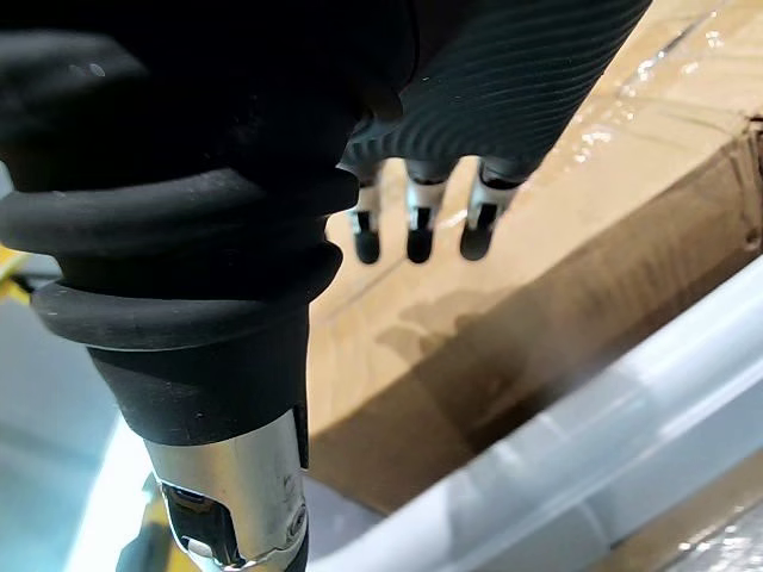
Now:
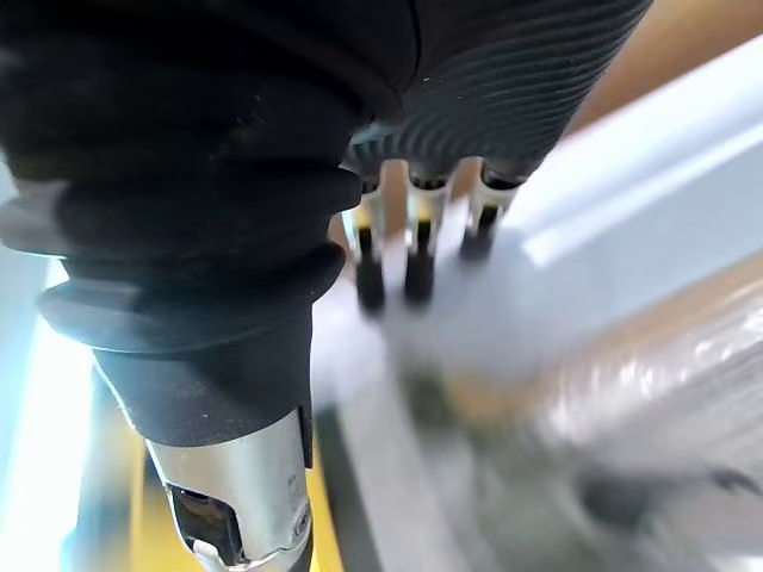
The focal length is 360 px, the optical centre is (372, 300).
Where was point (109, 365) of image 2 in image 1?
on the gripper
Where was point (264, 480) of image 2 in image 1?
moved
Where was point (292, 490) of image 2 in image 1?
on the gripper
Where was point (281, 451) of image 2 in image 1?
on the gripper
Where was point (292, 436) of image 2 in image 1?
on the gripper
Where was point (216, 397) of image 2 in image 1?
on the gripper
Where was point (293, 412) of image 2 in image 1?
on the gripper
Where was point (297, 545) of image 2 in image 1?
on the gripper
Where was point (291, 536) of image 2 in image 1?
on the gripper
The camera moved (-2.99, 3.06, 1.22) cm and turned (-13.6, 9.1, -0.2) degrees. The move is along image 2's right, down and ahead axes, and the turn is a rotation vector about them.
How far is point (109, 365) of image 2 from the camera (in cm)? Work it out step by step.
In image 1: it moves with the camera, so can't triangulate
Depth ≈ 6.8 cm
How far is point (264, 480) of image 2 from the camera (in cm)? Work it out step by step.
In image 1: it moved, so can't triangulate
Depth ≈ 8.4 cm
